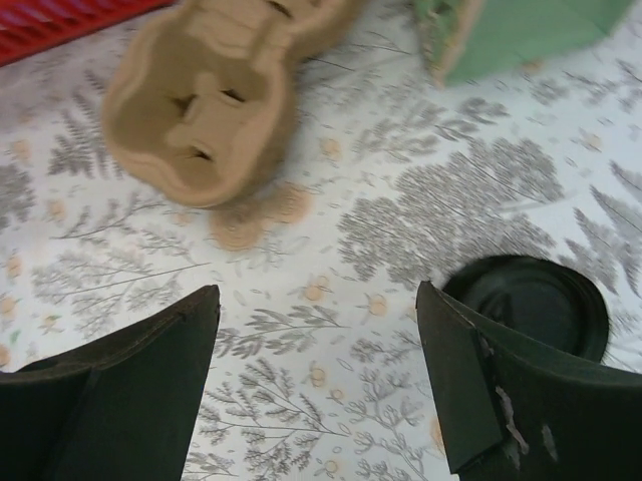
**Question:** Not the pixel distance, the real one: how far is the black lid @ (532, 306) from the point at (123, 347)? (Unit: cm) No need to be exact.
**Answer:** Around 24 cm.

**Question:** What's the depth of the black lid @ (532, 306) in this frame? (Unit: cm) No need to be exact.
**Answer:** Around 25 cm.

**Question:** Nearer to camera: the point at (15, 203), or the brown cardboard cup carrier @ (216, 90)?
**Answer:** The brown cardboard cup carrier @ (216, 90).

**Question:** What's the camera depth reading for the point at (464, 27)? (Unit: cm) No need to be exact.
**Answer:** Around 20 cm.

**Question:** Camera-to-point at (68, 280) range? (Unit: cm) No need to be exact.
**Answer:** Around 32 cm.

